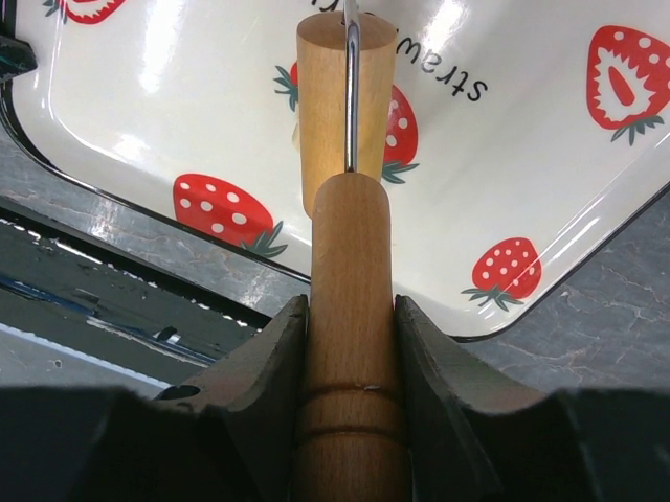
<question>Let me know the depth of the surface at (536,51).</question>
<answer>0.225 meters</answer>
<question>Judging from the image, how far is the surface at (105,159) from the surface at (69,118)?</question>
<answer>0.029 meters</answer>
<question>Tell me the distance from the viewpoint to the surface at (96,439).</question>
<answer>0.033 meters</answer>
